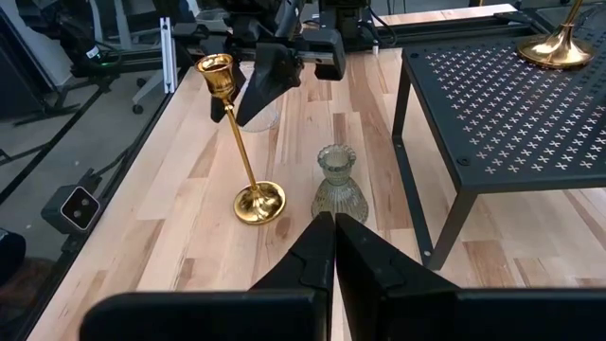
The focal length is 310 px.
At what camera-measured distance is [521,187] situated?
0.695 feet

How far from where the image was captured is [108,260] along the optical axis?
14.25 inches

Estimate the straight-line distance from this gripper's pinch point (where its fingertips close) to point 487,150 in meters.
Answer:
0.180

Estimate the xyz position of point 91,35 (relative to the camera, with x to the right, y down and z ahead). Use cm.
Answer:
(-51.1, -32.4, 71.7)

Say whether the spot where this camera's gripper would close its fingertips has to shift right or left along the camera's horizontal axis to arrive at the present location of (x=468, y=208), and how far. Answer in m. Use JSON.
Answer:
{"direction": "right", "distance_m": 0.112}

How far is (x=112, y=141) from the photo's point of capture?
0.562m

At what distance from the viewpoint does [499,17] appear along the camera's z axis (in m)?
0.655

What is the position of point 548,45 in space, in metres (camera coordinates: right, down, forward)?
(0.243, -0.128, 0.307)

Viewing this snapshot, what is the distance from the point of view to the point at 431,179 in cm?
39.4

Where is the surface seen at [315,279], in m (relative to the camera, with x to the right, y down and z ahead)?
(0.002, 0.021, 0.061)

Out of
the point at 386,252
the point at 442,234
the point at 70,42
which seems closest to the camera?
the point at 386,252

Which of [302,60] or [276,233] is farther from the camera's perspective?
[276,233]

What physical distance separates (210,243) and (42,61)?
9.804 ft

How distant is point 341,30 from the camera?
639mm

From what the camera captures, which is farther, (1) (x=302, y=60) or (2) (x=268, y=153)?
(2) (x=268, y=153)

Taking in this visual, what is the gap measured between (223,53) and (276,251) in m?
0.212

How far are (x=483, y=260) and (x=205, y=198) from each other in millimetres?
339

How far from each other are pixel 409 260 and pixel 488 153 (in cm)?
19.9

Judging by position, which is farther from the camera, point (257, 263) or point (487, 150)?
point (257, 263)

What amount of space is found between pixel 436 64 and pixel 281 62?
0.167m

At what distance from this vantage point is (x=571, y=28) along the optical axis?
0.293 metres

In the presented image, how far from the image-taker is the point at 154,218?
39.9 cm

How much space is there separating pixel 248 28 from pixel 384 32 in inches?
19.62

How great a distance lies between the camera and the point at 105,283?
0.341m

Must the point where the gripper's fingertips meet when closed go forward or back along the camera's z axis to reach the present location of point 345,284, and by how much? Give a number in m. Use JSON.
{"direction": "back", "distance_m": 0.022}

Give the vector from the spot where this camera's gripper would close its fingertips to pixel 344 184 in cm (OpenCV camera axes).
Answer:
(2.9, -0.6, 22.2)

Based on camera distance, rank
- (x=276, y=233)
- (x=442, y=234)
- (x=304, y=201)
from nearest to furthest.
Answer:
1. (x=442, y=234)
2. (x=276, y=233)
3. (x=304, y=201)
